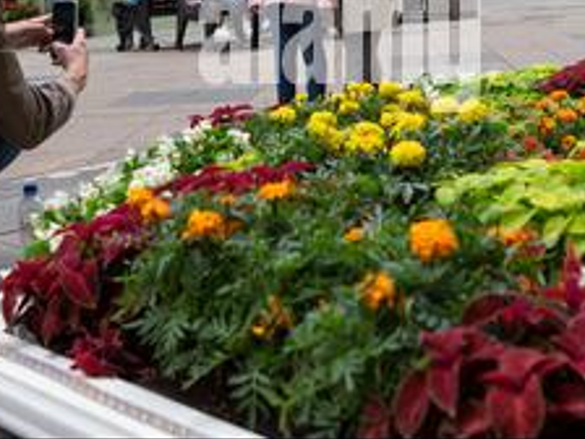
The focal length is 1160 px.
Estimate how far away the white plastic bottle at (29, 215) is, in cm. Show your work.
Endpoints: (34, 180), (23, 244)
Physical size ≈ 20.8 cm
Apparent size = √((34 − 23)² + (244 − 180)²) = 65 px
Depth = focal length × physical size / apparent size = 1160 × 20.8 / 65 = 371.2 cm
